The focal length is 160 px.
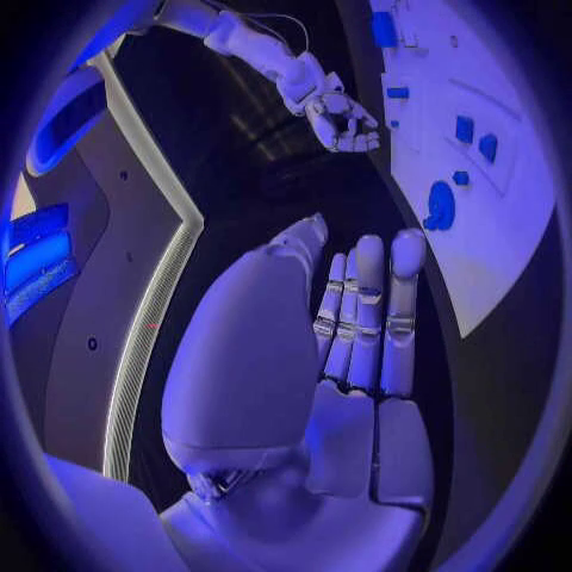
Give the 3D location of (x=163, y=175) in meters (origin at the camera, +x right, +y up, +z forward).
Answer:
(-1.219, 0.860, 1.160)

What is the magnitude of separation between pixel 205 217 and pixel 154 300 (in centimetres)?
94.5

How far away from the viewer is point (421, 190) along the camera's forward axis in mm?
225

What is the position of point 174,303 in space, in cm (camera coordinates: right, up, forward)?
(-96.6, -12.7, 116.5)

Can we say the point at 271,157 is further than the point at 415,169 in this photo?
Yes

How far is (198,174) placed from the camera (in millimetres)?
1397

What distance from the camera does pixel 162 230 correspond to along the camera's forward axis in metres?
1.21

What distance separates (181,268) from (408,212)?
5.525ft

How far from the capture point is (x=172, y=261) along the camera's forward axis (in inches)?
50.19

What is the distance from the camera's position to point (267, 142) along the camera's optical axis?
1.12 m

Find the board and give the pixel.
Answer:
(501, 250)

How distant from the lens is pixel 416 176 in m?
0.23

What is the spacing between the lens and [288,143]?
107.2 centimetres

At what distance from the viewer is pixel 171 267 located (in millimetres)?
1263

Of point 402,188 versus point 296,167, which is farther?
point 296,167

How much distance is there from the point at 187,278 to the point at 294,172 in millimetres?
1142

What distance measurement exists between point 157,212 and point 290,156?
1274 millimetres

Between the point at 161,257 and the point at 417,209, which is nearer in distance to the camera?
the point at 417,209
